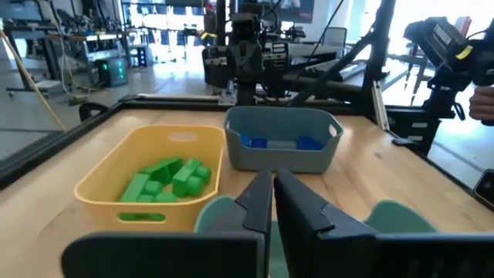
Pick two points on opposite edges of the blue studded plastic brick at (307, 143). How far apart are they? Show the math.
Actual size ≈ 4.7 cm
Endpoints: (296, 143), (319, 143)
Size in pixels = 319 − 296 = 23 px
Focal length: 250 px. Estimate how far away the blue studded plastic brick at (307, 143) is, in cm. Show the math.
Distance = focal length × actual size ÷ size in pixels = 250 × 4.7 ÷ 23 = 51.1 cm
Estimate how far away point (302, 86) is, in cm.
92.7
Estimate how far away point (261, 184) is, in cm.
8.9
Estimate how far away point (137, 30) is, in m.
4.810
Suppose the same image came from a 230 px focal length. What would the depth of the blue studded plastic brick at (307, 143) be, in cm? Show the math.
Distance = focal length × actual size ÷ size in pixels = 230 × 4.7 ÷ 23 = 47.0 cm
